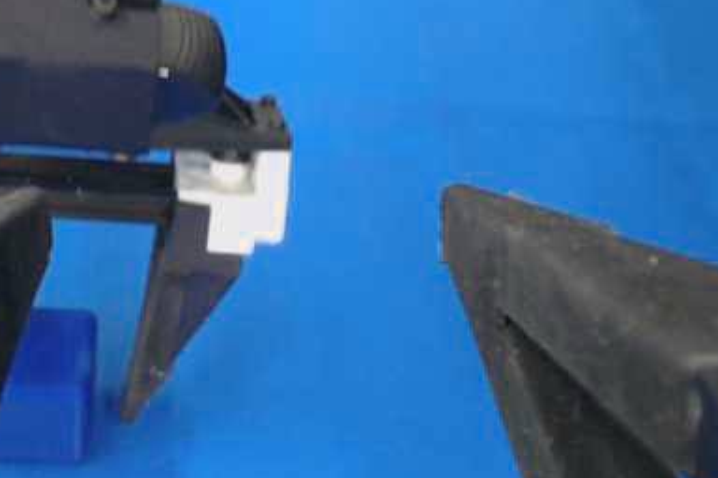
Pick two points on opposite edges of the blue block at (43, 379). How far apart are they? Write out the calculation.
Physical span ≈ 5.3 cm
Edge pixels: (36, 460), (50, 311)
Span in pixels = √((50 - 36)² + (460 - 311)²) = 150 px
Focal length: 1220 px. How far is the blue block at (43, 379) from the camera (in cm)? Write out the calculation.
Distance from the camera = focal length · physical span / span in pixels = 1220 · 5.3 / 150 = 43.1 cm
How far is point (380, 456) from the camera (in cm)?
44.3
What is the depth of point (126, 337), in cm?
46.5
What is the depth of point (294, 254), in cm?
51.0
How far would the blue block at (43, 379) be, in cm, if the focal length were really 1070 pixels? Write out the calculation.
Distance from the camera = focal length · physical span / span in pixels = 1070 · 5.3 / 150 = 37.8 cm
